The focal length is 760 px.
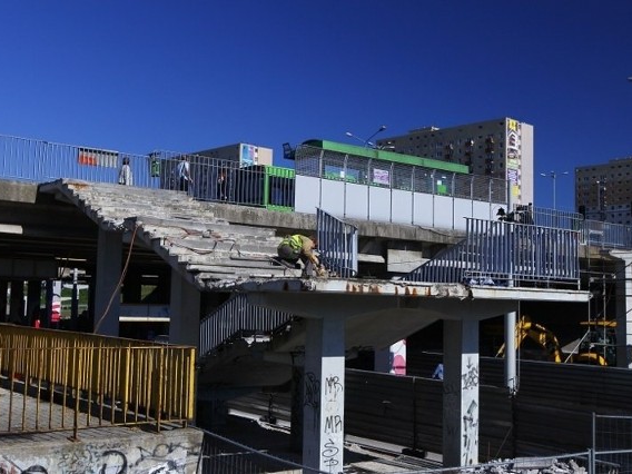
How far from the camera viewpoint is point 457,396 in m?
16.1

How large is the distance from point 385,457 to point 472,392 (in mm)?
3008

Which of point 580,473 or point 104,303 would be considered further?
point 104,303

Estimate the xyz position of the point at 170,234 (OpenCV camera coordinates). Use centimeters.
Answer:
(-330, -6, 1732)

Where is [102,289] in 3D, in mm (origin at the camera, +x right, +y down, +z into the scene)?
(-5535, 1373, 19773)

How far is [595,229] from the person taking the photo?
3263 cm

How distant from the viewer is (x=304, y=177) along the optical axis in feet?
78.2

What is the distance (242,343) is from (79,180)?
7.24 metres

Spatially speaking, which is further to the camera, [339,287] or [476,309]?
[476,309]

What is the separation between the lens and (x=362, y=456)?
1775 cm

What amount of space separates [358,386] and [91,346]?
9.91 m

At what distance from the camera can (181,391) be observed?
34.8 ft

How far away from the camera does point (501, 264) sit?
1542 centimetres

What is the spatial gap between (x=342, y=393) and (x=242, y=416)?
34.5 feet

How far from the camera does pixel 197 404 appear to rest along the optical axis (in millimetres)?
20881

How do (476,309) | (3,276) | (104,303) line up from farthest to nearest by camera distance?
(3,276) > (104,303) > (476,309)

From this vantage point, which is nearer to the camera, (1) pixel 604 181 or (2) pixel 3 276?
(2) pixel 3 276

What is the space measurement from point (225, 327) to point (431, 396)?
16.7 feet

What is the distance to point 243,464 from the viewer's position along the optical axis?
15139 mm

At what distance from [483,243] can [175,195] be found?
10.3 m

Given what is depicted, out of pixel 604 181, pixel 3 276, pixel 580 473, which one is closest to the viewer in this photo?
pixel 580 473

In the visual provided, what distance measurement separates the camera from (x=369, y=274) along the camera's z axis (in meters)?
27.4

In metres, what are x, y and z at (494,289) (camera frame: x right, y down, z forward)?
(3.42, 1.01, 14.69)
